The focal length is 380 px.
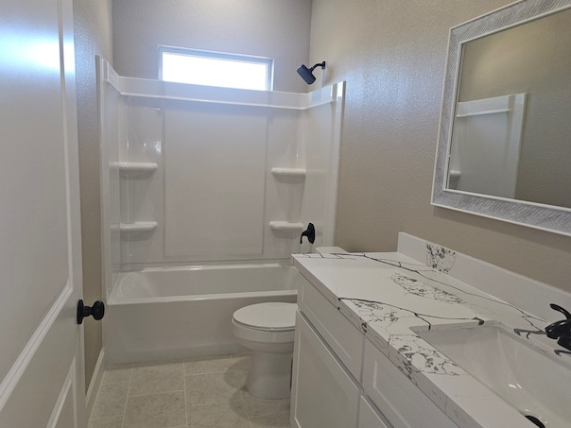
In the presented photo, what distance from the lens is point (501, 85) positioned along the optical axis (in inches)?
52.9

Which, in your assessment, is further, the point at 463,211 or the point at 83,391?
the point at 463,211

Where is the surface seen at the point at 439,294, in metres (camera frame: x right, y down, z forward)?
(0.54, 0.28, 1.34)

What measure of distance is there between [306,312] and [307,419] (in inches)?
17.2

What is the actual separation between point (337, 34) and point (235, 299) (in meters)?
1.98

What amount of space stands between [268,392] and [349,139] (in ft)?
5.27

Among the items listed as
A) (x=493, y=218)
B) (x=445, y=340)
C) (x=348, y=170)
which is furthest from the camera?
(x=348, y=170)

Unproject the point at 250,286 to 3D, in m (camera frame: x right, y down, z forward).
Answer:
(-0.29, 0.62, 3.23)

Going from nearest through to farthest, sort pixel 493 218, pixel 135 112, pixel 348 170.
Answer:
pixel 493 218
pixel 348 170
pixel 135 112

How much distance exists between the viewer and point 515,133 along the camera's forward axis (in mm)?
1285

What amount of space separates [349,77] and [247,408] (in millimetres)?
2078

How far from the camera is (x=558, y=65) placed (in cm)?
114

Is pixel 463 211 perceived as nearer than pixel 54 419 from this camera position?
No

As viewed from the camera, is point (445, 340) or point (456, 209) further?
point (456, 209)

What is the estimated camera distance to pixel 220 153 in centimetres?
316

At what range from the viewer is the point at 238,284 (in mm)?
3199

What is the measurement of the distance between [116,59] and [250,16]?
44.4 inches

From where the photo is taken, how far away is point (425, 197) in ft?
5.62

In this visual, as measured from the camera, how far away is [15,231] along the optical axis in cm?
61

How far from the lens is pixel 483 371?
1091 millimetres

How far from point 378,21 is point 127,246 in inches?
94.5

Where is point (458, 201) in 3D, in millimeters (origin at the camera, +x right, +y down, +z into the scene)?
(680, -48, 1508)

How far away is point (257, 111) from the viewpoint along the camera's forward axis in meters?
3.20
